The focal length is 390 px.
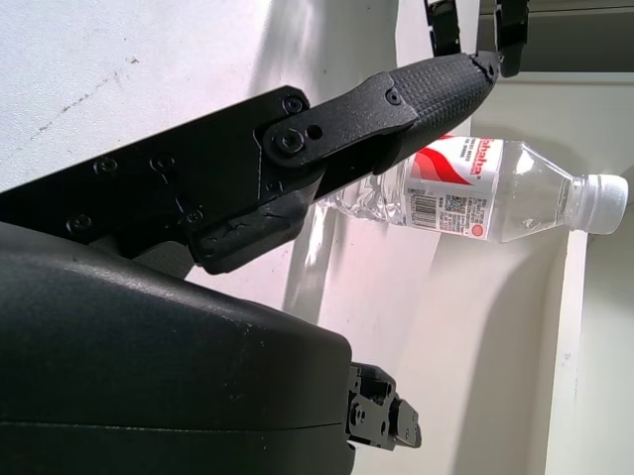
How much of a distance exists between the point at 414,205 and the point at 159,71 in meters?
0.161

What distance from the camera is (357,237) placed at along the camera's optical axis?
1.225 ft

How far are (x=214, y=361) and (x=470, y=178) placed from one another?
19.7 cm

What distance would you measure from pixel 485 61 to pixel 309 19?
146mm

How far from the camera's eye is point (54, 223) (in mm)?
65

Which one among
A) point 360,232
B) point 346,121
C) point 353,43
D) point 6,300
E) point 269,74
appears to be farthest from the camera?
point 360,232

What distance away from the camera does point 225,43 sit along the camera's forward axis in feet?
0.530

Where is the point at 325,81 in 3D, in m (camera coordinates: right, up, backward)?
(0.006, 0.098, -0.244)

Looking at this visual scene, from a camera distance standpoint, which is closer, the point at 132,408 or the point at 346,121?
the point at 132,408

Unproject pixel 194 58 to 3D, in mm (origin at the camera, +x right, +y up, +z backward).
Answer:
(-46, 68, -148)

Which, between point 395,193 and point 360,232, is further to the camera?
point 360,232

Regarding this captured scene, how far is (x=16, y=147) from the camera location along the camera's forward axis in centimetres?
10.2

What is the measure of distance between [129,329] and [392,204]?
0.690 feet

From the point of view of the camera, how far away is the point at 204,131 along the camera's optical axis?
7.5 cm

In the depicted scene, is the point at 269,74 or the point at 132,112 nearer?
the point at 132,112

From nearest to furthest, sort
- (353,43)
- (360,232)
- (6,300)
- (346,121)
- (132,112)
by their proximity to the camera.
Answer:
1. (6,300)
2. (346,121)
3. (132,112)
4. (353,43)
5. (360,232)

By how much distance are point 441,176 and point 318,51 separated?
0.104 m

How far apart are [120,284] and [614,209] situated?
0.242 metres

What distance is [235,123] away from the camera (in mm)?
77

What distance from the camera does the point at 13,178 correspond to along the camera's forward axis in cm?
10.3

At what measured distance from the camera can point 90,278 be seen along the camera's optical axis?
0.166ft

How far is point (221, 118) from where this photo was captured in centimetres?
7.7

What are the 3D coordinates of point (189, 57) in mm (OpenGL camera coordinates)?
(-47, 67, -145)
